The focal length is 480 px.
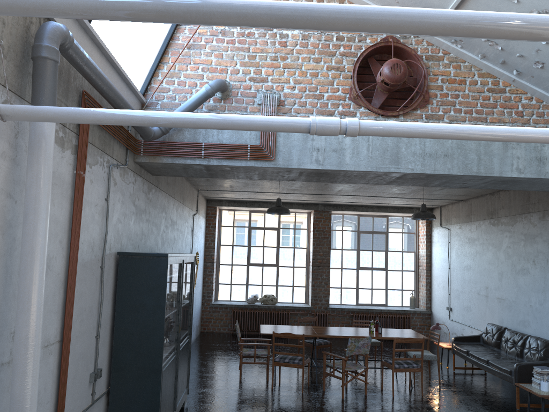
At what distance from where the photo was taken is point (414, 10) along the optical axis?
1.54 metres

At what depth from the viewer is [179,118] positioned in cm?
278

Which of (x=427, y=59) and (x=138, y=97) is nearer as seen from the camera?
(x=138, y=97)

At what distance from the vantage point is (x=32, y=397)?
9.38 ft

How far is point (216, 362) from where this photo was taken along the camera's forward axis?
1008 cm

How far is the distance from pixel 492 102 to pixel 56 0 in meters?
6.03

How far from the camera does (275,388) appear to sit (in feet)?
27.3

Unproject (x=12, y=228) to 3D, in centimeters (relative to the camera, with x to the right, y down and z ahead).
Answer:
(-171, 15, 311)

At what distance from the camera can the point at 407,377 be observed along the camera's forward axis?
938 centimetres

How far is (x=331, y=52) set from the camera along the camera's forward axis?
6293mm

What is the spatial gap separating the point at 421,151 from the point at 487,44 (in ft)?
4.93

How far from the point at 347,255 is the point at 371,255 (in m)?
0.75

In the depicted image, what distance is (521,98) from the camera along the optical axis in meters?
6.32

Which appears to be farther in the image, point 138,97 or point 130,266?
point 138,97

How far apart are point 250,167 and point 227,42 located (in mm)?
1702

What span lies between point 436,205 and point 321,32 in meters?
8.73

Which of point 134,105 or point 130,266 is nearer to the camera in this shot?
point 130,266

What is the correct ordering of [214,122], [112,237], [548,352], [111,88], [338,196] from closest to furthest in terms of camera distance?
[214,122], [111,88], [112,237], [548,352], [338,196]

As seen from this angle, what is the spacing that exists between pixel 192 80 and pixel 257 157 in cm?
135

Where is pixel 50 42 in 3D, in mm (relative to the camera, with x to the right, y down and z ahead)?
(-1443, -1056, 3066)

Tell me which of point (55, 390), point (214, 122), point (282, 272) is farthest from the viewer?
point (282, 272)

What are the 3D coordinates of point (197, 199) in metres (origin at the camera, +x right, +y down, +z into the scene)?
(-1.95, -0.16, 12.04)

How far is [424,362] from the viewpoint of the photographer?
1080 centimetres
